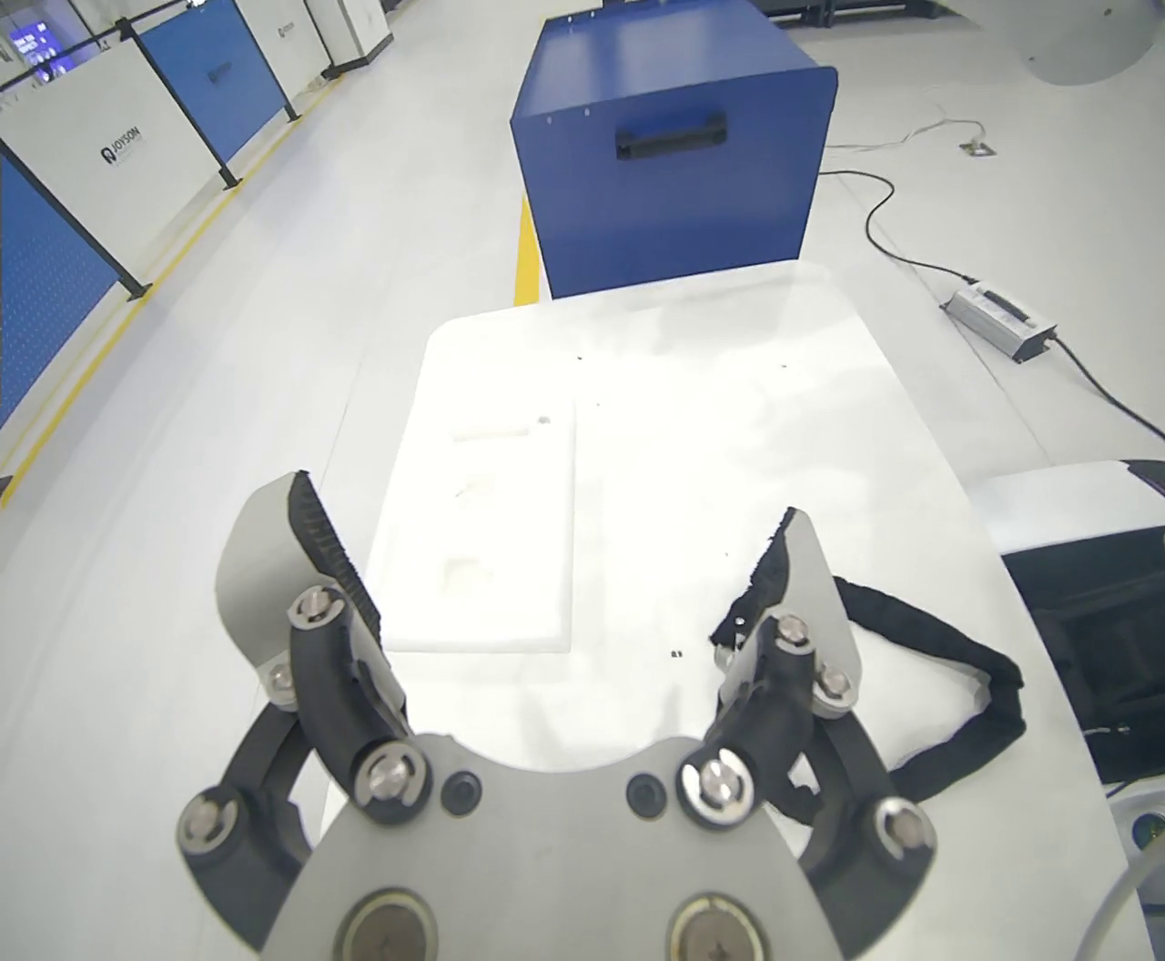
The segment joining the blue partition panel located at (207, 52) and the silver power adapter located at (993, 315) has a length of 206.6 inches.
